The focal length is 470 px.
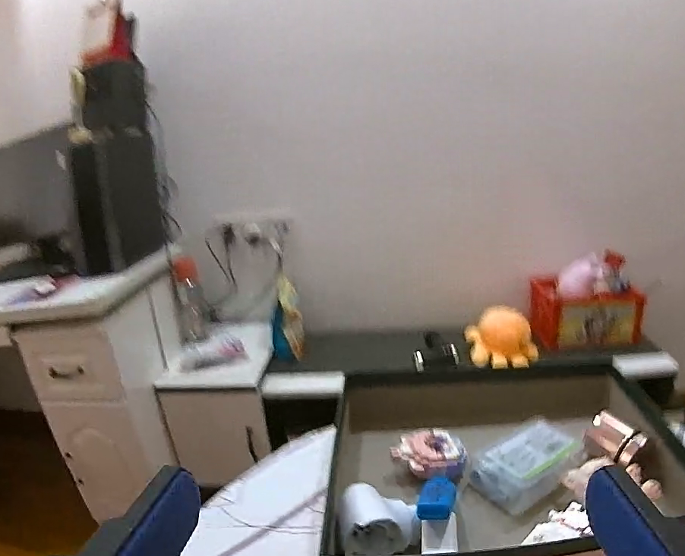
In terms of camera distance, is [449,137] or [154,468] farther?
[449,137]

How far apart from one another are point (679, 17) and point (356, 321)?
158.0cm

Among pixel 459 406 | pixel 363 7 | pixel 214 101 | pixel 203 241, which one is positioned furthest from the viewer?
pixel 203 241

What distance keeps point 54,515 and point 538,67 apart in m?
2.115

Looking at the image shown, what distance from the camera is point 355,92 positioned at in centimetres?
130.1

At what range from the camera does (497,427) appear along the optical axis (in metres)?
0.421

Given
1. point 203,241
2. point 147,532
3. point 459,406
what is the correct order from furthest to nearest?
point 203,241
point 459,406
point 147,532

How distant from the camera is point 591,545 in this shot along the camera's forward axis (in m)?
0.213

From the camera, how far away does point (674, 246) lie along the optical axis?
134.0 centimetres

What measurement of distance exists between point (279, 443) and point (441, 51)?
1209mm

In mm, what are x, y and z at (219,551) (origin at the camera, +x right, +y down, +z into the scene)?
(-96, 199, 296)

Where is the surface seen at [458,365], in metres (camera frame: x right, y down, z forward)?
(0.301, 0.226, 1.181)

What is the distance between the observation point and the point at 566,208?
1.344 metres

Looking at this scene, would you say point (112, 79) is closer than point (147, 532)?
No

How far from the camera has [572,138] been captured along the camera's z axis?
4.220ft

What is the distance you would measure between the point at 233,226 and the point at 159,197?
0.252 m

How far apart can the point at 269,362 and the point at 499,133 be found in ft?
3.116

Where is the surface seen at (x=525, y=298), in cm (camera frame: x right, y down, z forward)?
(58.4, 5.8, 142.5)

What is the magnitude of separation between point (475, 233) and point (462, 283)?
6.44 inches

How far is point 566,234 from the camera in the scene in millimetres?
1363

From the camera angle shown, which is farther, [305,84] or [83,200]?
[305,84]

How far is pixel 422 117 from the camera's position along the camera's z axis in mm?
1308

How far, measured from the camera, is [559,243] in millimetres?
1374
